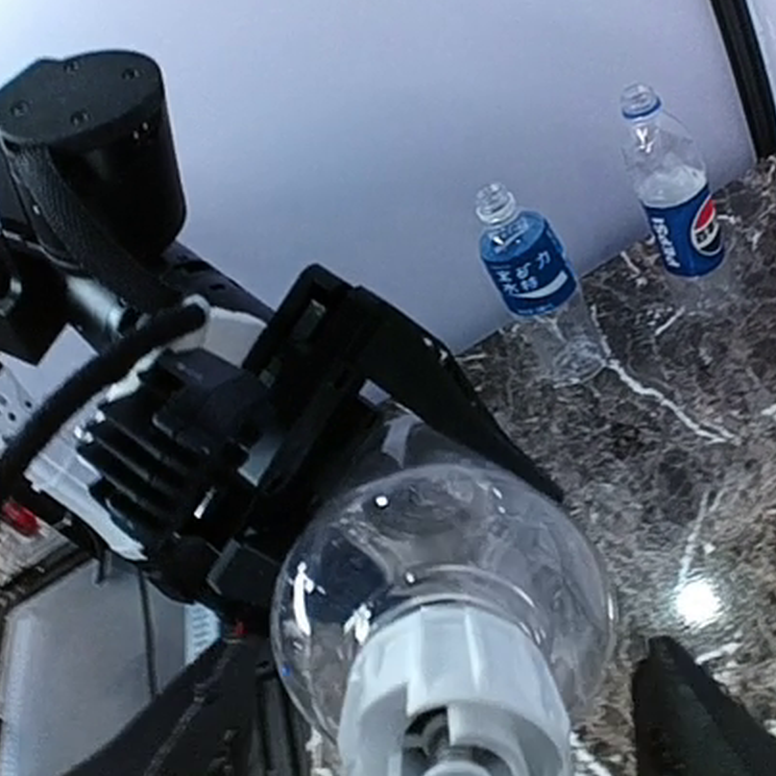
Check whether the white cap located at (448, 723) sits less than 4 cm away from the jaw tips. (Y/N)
Y.
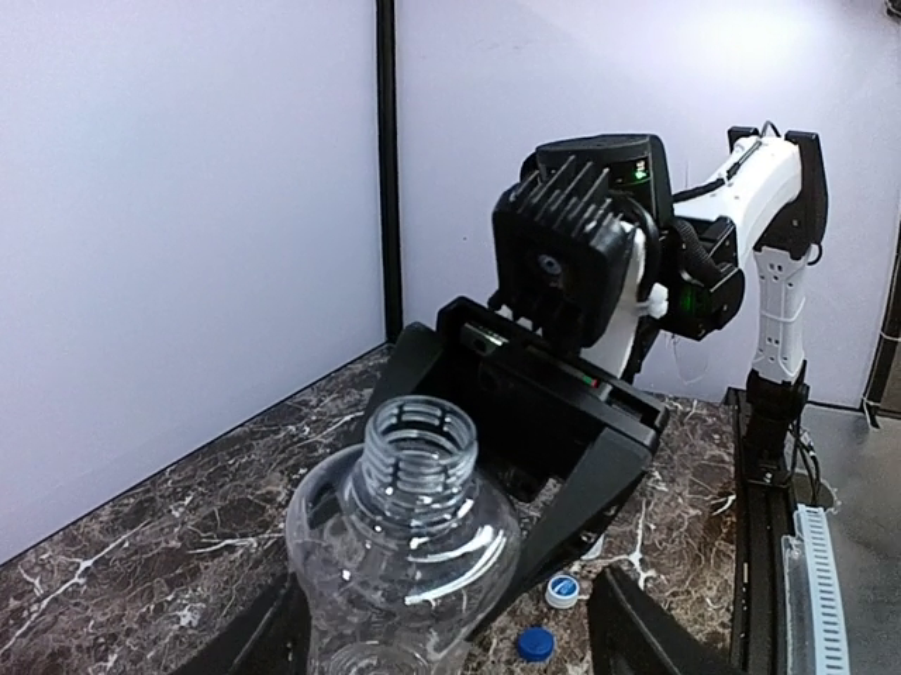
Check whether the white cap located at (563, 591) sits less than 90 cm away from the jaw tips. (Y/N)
Y.
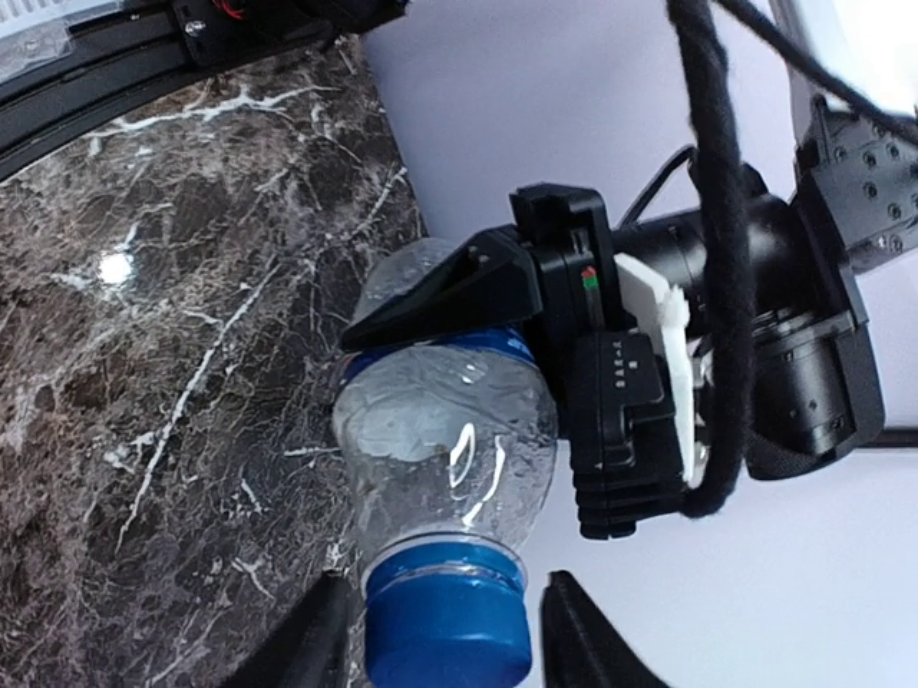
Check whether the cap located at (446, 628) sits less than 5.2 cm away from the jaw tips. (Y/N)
Y.
